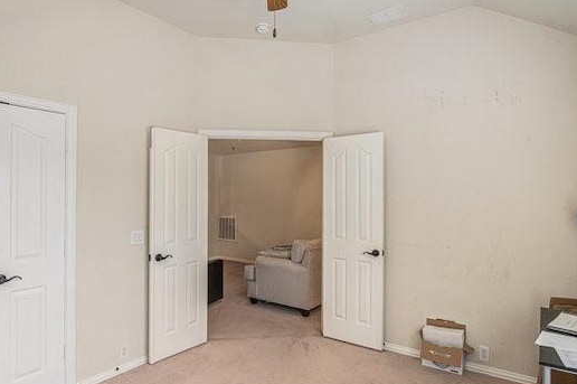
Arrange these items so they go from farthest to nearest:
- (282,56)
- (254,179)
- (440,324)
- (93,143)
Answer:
1. (254,179)
2. (282,56)
3. (440,324)
4. (93,143)

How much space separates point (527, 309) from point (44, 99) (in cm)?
403

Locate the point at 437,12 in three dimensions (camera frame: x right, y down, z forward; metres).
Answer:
(1.32, -1.59, 3.47)

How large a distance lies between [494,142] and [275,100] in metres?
2.08

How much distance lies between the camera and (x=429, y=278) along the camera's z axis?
354 centimetres

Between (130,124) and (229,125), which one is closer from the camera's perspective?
(130,124)

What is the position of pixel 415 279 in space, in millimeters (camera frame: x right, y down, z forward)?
(1195, 829, 3609)

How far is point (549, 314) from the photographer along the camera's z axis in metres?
2.44

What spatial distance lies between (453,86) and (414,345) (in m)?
2.39

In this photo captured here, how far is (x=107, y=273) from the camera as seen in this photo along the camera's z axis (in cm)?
298

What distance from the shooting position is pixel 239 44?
12.9 ft

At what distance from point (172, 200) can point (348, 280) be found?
1924 mm

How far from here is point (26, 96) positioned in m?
2.48

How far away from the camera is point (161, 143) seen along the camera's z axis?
131 inches

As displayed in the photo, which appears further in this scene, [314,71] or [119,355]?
[314,71]

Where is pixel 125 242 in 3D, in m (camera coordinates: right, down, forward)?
(-1.40, 0.43, 3.12)

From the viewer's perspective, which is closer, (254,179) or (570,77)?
(570,77)

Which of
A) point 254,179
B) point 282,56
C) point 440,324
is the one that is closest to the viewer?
point 440,324

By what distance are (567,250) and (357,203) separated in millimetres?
1682

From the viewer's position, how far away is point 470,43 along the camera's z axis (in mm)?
3364

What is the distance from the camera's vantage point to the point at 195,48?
381 cm

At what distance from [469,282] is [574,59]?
1.91 meters

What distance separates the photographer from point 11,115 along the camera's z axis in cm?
242
